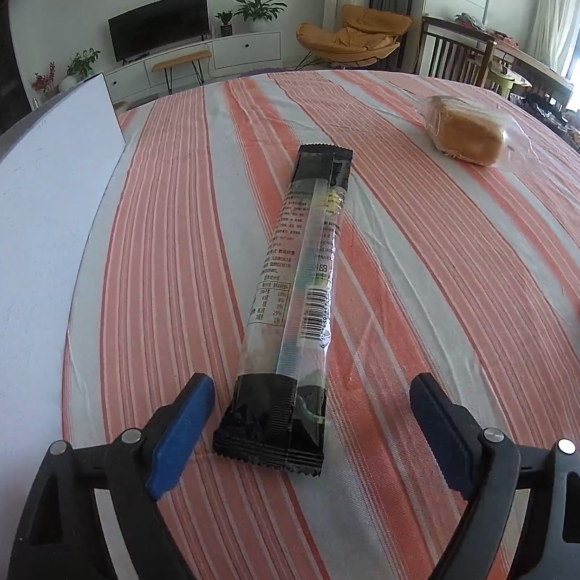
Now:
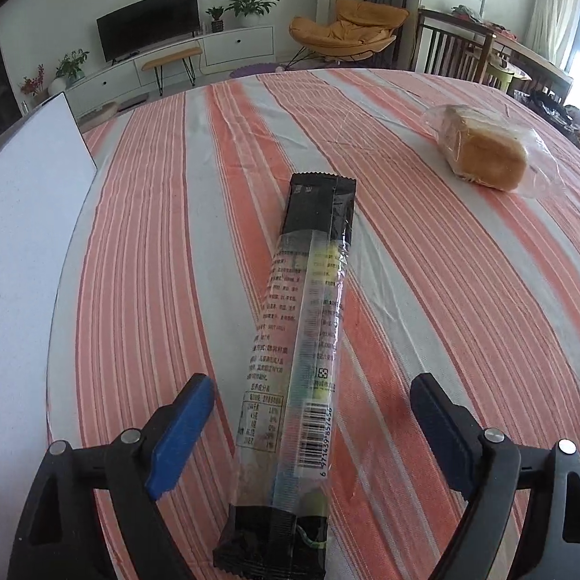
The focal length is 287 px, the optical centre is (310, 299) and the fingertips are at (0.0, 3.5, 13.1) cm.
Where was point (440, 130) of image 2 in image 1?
[426, 116]
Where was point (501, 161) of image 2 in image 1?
[480, 140]
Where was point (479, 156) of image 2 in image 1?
[459, 135]
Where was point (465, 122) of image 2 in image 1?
[446, 106]
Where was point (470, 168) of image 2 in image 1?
[451, 145]
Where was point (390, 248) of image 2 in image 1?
[383, 202]
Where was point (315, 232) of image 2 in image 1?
[317, 180]
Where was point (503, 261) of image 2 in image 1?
[482, 218]
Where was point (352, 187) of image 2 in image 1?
[349, 155]
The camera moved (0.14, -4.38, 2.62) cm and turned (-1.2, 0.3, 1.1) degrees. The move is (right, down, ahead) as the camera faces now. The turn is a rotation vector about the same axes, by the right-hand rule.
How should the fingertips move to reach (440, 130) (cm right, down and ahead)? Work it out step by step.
In image 1: (426, 116)
Lens distortion: too large to triangulate
Depth ≈ 18.9 cm
Right of the camera ≈ 10.8 cm
Down from the camera ≈ -14.0 cm
Offset = (right, down, depth) - fingertips = (10.8, -14.0, 18.9) - (0.0, 3.5, 13.1) = (10.8, -17.5, 5.8) cm
Between the fingers? no
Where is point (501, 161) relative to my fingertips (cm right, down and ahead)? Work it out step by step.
In image 1: (480, 140)
Lens distortion: too large to triangulate
Depth ≈ 16.6 cm
Right of the camera ≈ 14.9 cm
Down from the camera ≈ -10.7 cm
Offset = (right, down, depth) - fingertips = (14.9, -10.7, 16.6) - (0.0, 3.5, 13.1) = (14.9, -14.2, 3.5) cm
Between the fingers? no
